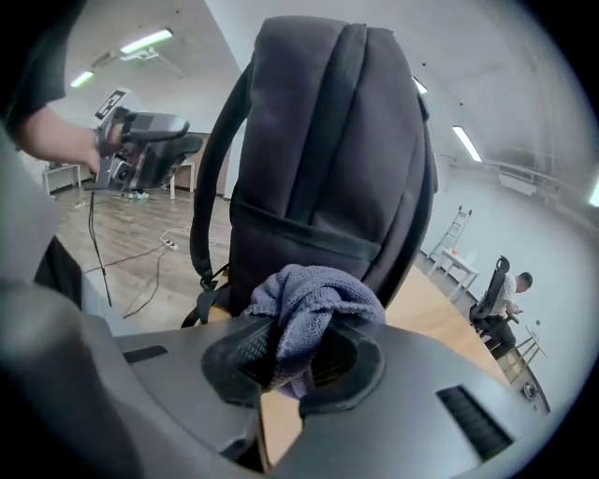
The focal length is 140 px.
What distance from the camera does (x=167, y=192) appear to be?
258.3 cm

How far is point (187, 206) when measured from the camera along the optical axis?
88.52 inches

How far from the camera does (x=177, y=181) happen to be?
2.81m

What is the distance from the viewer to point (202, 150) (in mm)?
2603

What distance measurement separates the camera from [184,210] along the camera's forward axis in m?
2.07

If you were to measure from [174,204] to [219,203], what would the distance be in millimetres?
911

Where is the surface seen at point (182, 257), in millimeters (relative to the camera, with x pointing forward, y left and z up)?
(1188, 1134, -204)

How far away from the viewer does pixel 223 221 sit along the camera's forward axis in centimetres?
212.5

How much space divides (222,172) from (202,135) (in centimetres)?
100.2

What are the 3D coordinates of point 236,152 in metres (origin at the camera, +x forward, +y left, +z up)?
(2.619, 1.281, 1.818)

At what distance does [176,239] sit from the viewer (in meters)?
1.39

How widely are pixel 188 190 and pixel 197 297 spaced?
328.9cm

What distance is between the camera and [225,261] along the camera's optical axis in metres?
1.36
